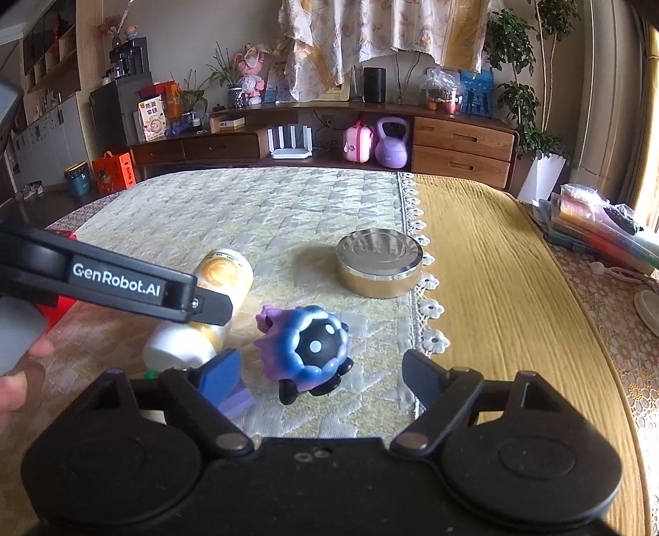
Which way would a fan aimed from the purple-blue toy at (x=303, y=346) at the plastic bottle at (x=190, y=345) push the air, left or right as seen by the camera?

Left.

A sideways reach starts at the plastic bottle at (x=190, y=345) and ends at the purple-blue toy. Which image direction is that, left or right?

Right.

